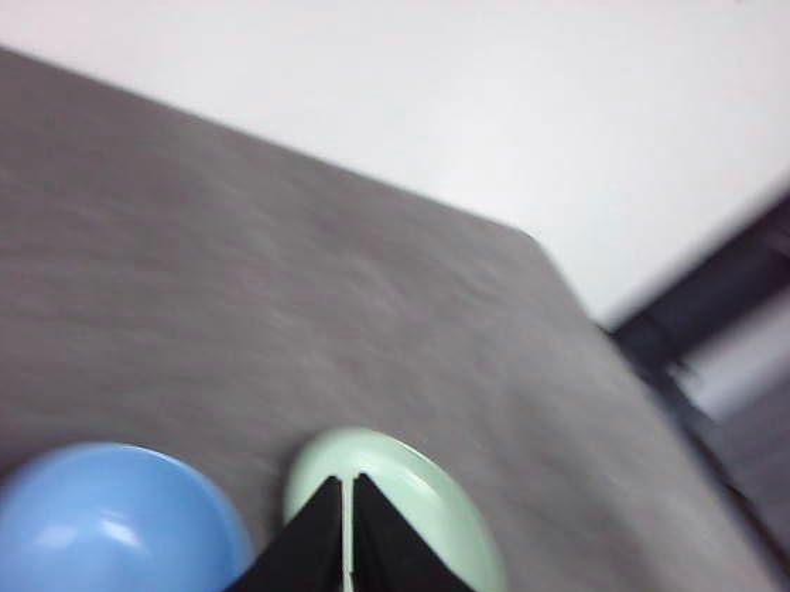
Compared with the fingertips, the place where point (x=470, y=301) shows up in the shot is higher.
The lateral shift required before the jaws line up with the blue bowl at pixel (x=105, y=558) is 14cm left.
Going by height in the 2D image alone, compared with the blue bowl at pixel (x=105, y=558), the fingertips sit higher.
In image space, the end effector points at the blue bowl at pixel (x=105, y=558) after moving down.
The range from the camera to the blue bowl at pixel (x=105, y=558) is 37cm.
